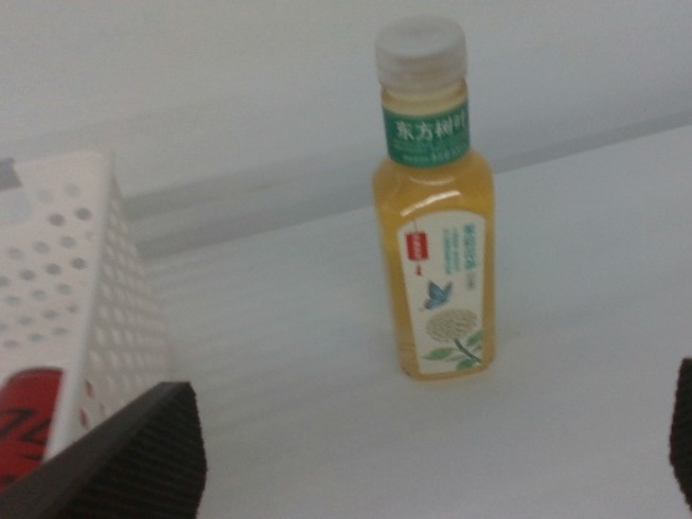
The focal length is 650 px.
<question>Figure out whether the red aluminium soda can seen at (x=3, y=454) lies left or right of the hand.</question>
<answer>left</answer>
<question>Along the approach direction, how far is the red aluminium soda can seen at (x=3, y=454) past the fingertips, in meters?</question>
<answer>0.13 m</answer>
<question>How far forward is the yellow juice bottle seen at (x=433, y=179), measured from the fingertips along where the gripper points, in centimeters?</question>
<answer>20 cm</answer>
